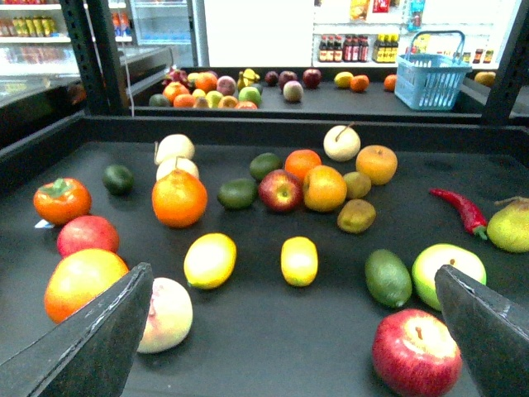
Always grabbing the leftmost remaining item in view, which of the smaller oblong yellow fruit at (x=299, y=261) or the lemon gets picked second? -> the smaller oblong yellow fruit
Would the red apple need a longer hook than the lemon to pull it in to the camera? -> no
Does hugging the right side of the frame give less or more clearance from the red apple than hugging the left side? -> less
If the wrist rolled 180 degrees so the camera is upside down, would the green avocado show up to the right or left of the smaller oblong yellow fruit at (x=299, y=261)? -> left
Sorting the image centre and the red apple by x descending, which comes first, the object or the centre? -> the object
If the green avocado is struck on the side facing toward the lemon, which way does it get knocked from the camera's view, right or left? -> right
